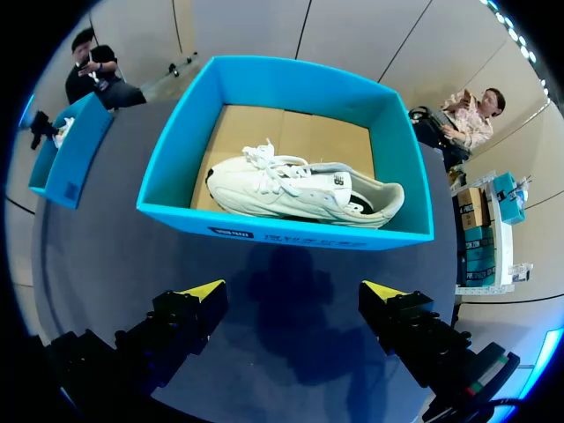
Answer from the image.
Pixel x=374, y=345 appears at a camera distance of 285mm.
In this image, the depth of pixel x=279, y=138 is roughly 351mm.
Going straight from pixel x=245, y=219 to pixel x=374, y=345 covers 355mm.
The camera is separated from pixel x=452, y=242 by 381mm.
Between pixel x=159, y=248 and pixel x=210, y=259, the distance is 106mm.
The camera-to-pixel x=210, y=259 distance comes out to 280mm.
